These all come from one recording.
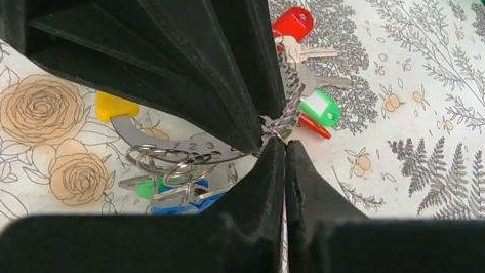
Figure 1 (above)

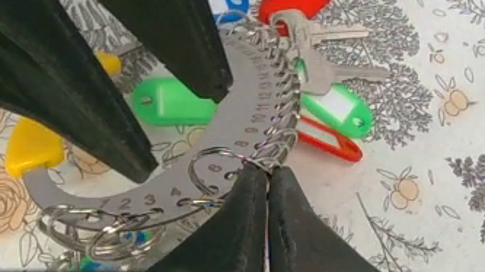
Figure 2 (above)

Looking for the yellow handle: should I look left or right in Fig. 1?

Left

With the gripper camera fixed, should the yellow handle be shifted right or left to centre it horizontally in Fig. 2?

Right

